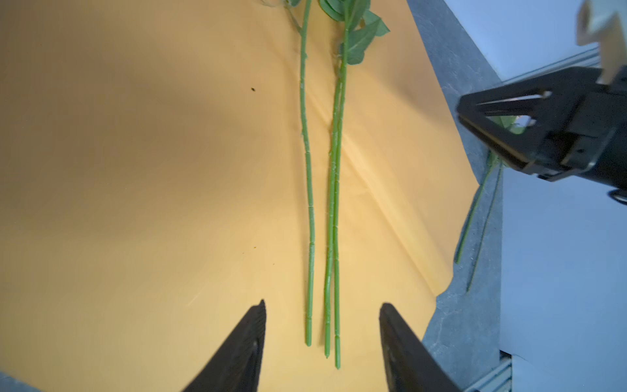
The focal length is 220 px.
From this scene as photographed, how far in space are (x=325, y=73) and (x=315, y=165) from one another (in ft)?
0.34

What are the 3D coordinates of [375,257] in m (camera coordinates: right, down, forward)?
(0.078, 0.082, 0.297)

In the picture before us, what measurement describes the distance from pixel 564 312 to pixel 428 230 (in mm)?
461

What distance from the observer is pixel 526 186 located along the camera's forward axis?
572 millimetres

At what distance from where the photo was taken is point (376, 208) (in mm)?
301

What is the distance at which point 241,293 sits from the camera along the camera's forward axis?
0.20 meters

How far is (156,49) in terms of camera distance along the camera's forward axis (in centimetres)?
16.8

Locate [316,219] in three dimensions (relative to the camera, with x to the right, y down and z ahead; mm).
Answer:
(-1, 28, 245)

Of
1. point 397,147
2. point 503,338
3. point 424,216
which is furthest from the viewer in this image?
point 503,338

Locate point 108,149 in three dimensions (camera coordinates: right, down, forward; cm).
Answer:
(-14.4, -2.7, 15.1)

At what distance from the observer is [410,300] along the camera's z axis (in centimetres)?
34.0

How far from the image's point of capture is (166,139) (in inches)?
6.69

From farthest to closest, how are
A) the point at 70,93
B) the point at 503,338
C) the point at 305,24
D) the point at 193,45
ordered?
the point at 503,338 → the point at 305,24 → the point at 193,45 → the point at 70,93

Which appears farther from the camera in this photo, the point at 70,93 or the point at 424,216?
the point at 424,216

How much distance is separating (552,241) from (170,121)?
2.583 feet

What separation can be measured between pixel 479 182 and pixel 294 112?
1.599 ft

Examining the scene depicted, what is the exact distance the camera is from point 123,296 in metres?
0.15

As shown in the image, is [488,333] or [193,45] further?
[488,333]

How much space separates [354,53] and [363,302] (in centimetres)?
29.4

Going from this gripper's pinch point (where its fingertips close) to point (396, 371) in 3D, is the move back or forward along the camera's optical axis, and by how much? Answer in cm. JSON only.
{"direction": "back", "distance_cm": 1.7}

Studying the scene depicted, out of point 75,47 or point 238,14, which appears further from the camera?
point 238,14

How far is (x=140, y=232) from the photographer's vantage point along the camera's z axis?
159mm

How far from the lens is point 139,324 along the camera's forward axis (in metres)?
0.16

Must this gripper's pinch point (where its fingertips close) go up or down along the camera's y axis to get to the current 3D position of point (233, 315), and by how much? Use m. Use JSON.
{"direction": "down", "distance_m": 0.050}

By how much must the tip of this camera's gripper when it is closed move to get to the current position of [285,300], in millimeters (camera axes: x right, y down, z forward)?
(-31, 50, 128)

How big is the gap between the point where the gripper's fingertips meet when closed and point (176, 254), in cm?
13.4

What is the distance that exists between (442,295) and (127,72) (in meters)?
0.50
